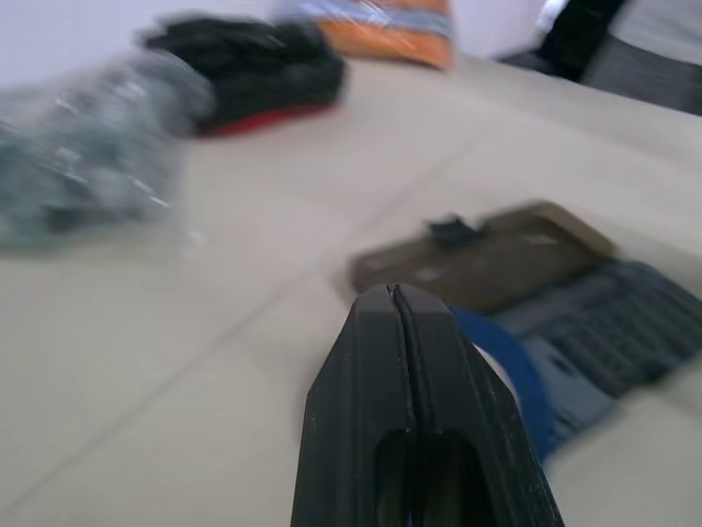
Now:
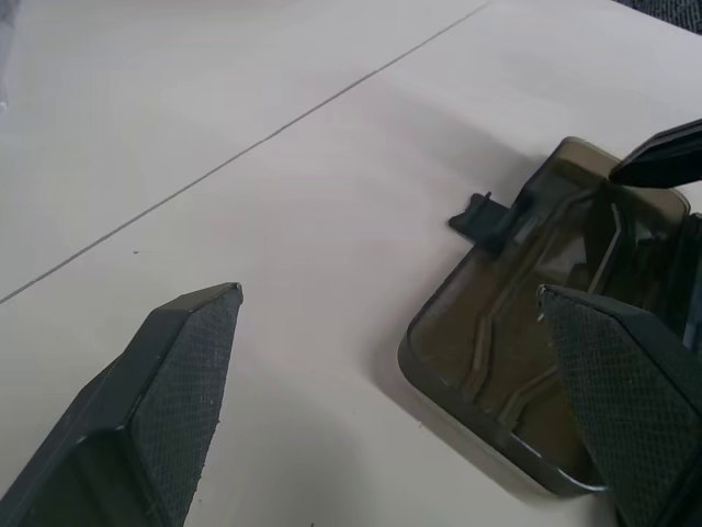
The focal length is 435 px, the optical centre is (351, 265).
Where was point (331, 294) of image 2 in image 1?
hidden
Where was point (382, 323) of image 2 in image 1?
hidden
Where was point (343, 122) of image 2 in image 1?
[386, 202]
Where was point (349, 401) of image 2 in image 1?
hidden
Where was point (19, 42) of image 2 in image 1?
[163, 159]
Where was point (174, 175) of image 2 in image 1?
[277, 246]
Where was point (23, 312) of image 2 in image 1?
[203, 335]
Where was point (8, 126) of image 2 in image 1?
[169, 219]
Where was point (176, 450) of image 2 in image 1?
on the gripper
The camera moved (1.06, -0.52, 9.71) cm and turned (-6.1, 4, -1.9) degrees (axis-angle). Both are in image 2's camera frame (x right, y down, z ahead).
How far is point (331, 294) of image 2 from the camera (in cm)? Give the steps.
Match in image 1: hidden, so can't triangulate
Depth ≈ 17.3 cm
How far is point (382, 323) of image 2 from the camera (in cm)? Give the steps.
Match in image 1: hidden, so can't triangulate
Depth ≈ 16.9 cm
